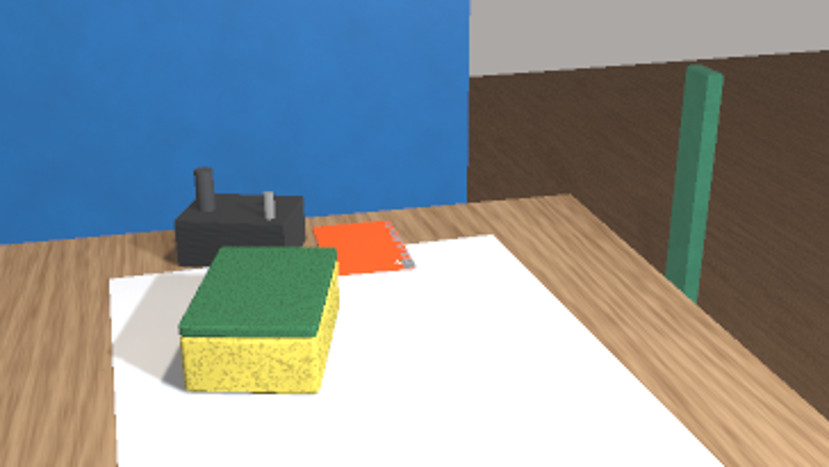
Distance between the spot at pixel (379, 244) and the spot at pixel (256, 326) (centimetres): 20.3 cm
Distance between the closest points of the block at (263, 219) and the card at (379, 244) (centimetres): 0.7 cm
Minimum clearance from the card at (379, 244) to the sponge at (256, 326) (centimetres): 4.3 cm
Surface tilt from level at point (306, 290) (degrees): 0°
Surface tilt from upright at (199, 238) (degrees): 0°
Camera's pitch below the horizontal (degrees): 21°
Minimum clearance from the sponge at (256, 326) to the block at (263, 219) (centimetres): 5.1 cm
